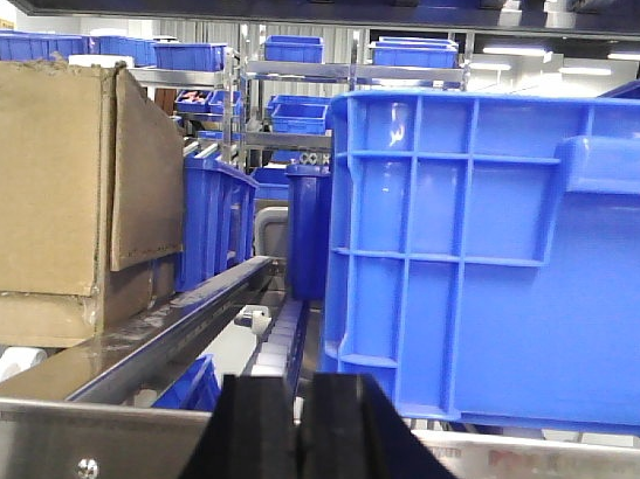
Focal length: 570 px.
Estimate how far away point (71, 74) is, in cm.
39.2
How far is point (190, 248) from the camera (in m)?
0.71
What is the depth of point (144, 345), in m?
0.38
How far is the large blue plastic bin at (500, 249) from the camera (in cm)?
30.4
